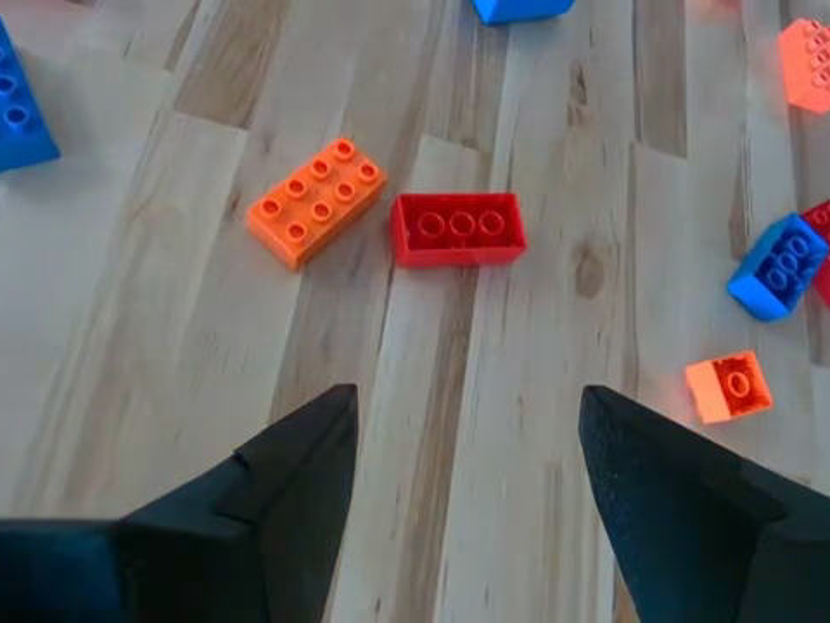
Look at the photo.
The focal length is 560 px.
The blue block seen at (x=2, y=135) stays put; if you carried the red block seen at (x=455, y=231) there, would you move it right or left across the image?
Answer:
left
Is the red block seen at (x=455, y=231) too wide for fingers limited to a 85 mm opening? (Y/N)
Answer:
N
Is the red block seen at (x=455, y=231) located up or down from the blue block seen at (x=2, y=135), as seen in the picture?
Answer:
down
